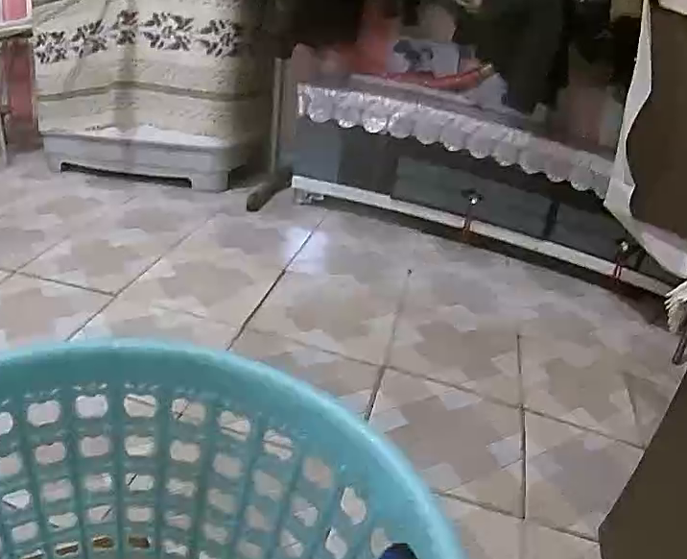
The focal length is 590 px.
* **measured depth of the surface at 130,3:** 1.69 metres.
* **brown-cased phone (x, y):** Not found.
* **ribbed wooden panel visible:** No.
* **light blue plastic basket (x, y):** 101,383
